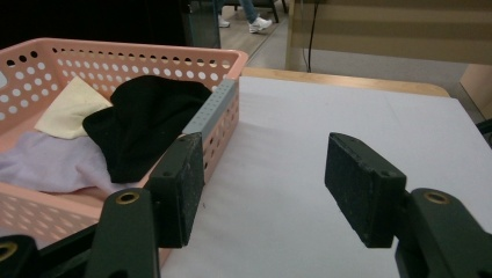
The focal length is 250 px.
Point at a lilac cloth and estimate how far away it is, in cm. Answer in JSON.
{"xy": [51, 165], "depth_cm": 24.5}
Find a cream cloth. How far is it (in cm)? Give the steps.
Pixel: (79, 101)
Edges: (54, 136), (93, 90)
Span in pixels = sqrt((93 - 54)**2 + (136 - 90)**2) = 60 px
Physical span ~ 7.4 cm
Depth = focal length * physical span / span in pixels = 250 * 7.4 / 60 = 30.8 cm
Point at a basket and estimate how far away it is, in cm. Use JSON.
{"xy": [42, 63], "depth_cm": 32.7}
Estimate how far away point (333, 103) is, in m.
0.328
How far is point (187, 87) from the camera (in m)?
0.269
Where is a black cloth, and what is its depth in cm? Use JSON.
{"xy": [134, 129], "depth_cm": 23.2}
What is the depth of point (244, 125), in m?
0.298
